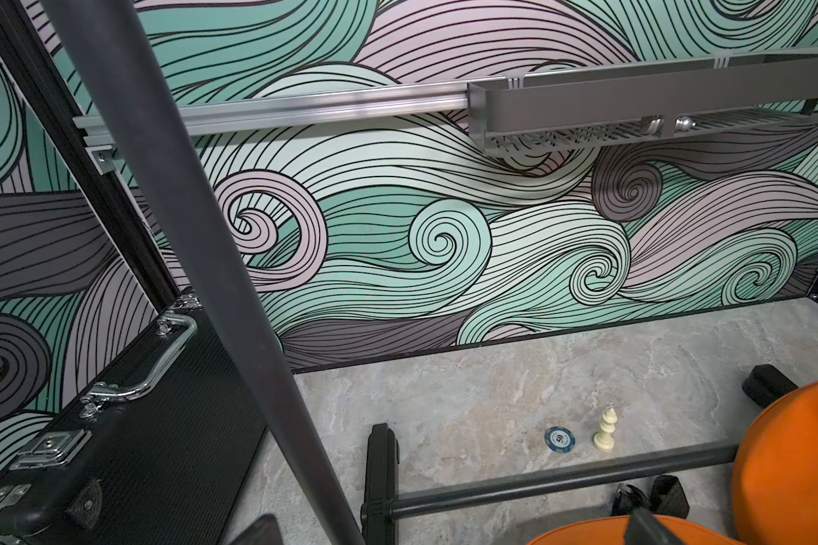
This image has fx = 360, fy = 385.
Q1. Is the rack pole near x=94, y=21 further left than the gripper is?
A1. yes

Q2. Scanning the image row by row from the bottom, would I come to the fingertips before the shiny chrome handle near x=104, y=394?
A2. Yes.

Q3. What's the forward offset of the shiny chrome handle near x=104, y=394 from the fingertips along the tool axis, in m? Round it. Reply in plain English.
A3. Along where the gripper points, the separation between its tips and the shiny chrome handle near x=104, y=394 is 0.18 meters.

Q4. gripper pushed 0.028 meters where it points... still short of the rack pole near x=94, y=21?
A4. yes

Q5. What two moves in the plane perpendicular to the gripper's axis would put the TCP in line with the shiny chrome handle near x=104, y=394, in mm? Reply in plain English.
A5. The alignment correction needed for the shiny chrome handle near x=104, y=394 in the gripper frame is 289 millimeters to the left and 98 millimeters down.

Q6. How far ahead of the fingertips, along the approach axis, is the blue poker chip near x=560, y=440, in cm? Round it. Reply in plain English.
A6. Along the gripper's pointing direction, the blue poker chip near x=560, y=440 lies ahead of the fingertips by 31 centimeters.

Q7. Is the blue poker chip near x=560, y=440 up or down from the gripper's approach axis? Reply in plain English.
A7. To aim directly at the blue poker chip near x=560, y=440, the end effector must shift, in its own frame, down.

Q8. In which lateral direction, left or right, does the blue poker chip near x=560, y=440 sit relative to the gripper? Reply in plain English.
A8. To reach the blue poker chip near x=560, y=440, the hand has to go right.

